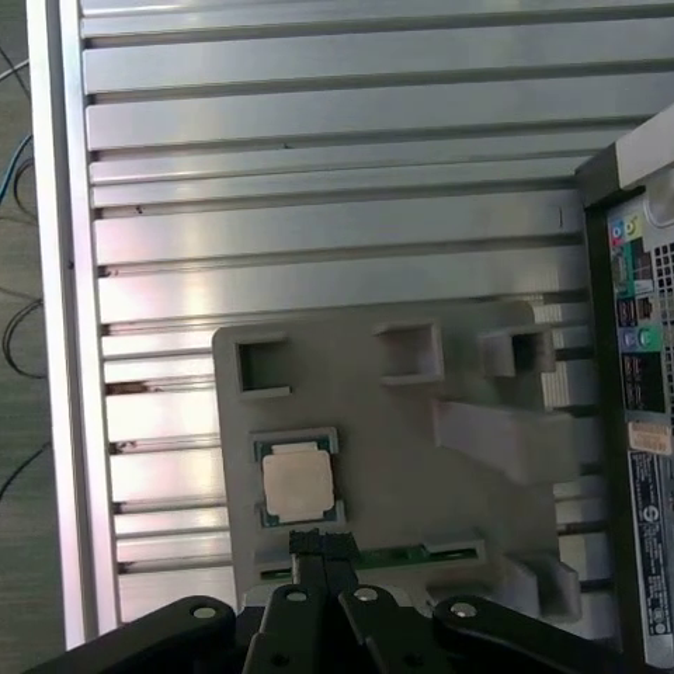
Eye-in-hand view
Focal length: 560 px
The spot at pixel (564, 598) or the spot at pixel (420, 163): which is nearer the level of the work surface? The spot at pixel (420, 163).
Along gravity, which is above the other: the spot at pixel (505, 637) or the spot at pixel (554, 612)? The spot at pixel (505, 637).
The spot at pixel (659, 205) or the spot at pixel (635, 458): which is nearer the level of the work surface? The spot at pixel (635, 458).
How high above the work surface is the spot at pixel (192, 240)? 0.000 m.
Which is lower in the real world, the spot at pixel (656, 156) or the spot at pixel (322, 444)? The spot at pixel (322, 444).
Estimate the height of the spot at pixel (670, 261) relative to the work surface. 0.069 m.
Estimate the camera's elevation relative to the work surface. 0.373 m.
